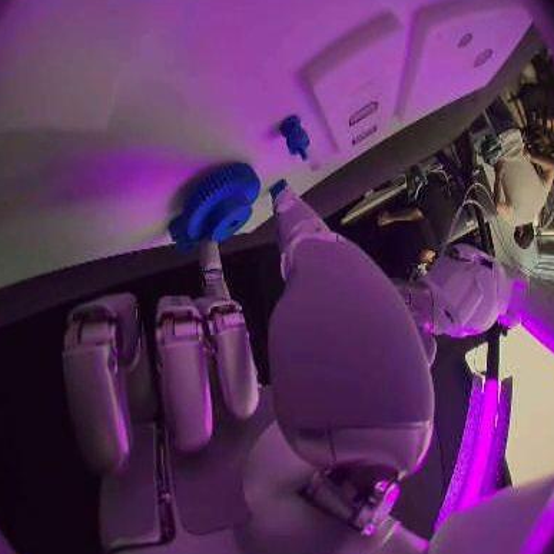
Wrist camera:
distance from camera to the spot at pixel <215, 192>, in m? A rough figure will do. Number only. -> 0.11
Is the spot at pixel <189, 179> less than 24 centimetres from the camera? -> Yes.
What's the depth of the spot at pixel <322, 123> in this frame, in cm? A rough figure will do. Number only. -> 12
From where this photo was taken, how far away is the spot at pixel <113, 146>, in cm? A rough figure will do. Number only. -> 5
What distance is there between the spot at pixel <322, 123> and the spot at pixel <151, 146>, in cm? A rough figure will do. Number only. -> 11
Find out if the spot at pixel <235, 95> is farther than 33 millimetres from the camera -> Yes.
